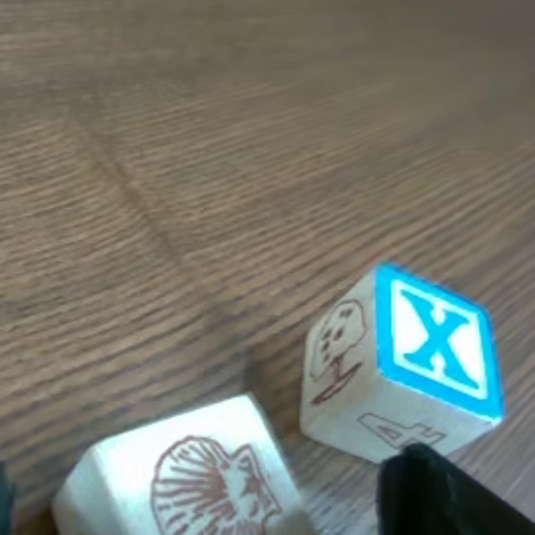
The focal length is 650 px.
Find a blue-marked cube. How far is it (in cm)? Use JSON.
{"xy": [400, 380], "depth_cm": 12.4}
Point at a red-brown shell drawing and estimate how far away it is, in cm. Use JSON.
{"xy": [214, 506], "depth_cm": 9.4}
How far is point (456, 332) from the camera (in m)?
0.14
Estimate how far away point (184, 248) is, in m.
0.16
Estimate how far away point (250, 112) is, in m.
0.21
